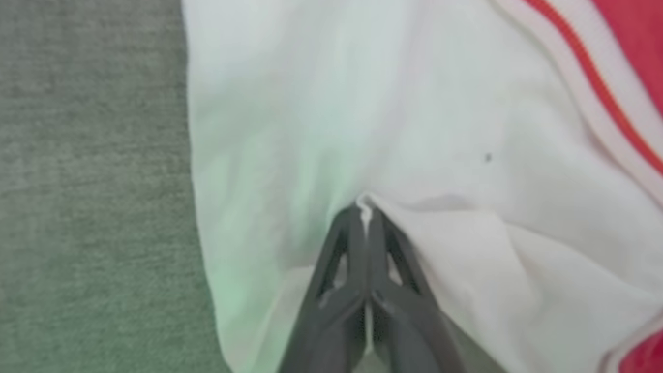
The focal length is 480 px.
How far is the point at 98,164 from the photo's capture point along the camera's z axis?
8.9 cm

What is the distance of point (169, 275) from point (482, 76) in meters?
0.080

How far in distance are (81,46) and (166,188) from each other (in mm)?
29

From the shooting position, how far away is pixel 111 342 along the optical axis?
0.096 meters

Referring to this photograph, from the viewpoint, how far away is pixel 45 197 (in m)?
0.088

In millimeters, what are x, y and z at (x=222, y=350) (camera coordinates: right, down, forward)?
(-22, 33, 100)

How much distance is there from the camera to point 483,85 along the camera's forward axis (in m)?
0.107

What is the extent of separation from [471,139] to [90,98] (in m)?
0.078

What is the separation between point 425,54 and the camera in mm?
109

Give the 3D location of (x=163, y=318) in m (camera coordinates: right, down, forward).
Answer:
(-0.033, 0.026, 0.097)

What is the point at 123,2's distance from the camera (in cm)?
8.5

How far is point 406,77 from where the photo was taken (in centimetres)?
10.9

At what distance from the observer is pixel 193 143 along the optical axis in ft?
0.293

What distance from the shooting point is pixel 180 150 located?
9.2cm

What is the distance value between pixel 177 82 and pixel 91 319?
0.048m

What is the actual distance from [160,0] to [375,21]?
0.045 meters

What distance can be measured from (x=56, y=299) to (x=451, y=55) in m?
0.096

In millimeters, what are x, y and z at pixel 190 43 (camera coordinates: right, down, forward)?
(-25, -26, 85)
